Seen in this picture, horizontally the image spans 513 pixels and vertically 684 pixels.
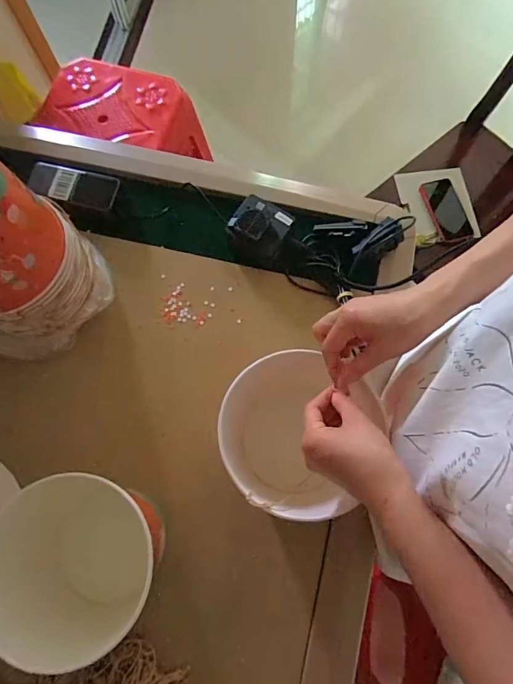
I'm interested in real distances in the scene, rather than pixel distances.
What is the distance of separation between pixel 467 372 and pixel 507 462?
0.082 meters

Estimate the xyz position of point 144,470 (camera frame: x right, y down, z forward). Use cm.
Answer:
(-14.6, 16.7, 53.7)

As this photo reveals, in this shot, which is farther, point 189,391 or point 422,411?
point 189,391

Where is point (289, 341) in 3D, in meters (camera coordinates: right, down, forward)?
(0.045, -0.001, 0.577)

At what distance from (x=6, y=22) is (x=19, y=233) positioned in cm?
106.0

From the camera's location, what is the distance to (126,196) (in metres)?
0.619

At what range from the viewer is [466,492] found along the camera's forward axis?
27.6 centimetres

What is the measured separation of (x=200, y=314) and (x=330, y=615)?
405mm

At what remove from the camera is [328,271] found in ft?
1.895

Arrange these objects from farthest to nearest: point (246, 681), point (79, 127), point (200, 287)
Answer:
point (79, 127)
point (200, 287)
point (246, 681)

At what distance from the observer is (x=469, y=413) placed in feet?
0.996

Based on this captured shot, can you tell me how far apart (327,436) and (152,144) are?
2.517 ft

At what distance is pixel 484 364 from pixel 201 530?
1.232 ft

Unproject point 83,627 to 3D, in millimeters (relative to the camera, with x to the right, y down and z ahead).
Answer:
(-162, 267, 382)

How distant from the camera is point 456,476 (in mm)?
286

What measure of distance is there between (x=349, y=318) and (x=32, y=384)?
16.69 inches

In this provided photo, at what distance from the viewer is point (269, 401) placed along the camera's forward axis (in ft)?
1.697

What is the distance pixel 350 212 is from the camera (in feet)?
2.026

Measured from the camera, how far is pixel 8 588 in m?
0.379

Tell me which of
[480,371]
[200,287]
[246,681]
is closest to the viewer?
[480,371]

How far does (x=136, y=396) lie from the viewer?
1.856 ft

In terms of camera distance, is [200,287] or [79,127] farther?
[79,127]

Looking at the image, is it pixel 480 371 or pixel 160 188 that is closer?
pixel 480 371
